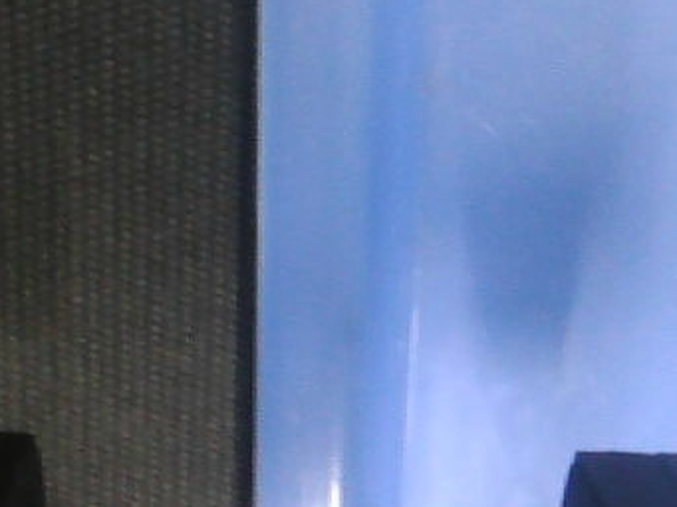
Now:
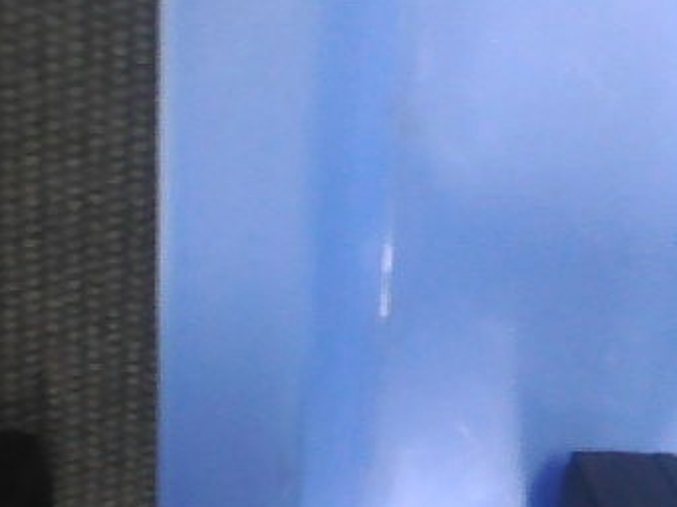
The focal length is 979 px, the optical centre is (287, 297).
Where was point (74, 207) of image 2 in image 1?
[173, 159]
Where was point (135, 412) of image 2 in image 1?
[221, 326]
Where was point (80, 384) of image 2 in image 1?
[177, 303]
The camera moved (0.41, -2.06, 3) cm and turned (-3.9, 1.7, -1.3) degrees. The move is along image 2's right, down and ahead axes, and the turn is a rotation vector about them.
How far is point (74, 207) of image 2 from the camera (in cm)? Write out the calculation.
Same point in image 1: (173, 159)
Lens distortion: small
Without the rotation = (173, 159) rotated by (3.9, -1.7, 1.3) degrees = (146, 87)
Disparity in y = 87 - 207 = -120 px
Pixels from centre = 87 - 297 = -210 px
Depth = (focal length * move down - pixels from centre * move ahead) / disparity = (979 * (-2.06) - (-210) * 3) / (-120) = (-2016.74 - (-630)) / (-120) = -1386.74 / (-120) = 11.6 cm
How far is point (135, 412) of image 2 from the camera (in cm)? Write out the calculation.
Same point in image 1: (221, 326)
Lens distortion: small
Without the rotation = (221, 326) rotated by (3.9, -1.7, 1.3) degrees = (192, 257)
Disparity in y = 257 - 412 = -155 px
Pixels from centre = 257 - 297 = -40 px
Depth = (focal length * move down - pixels from centre * move ahead) / disparity = (979 * (-2.06) - (-40) * 3) / (-155) = (-2016.74 - (-120)) / (-155) = -1896.74 / (-155) = 12.2 cm
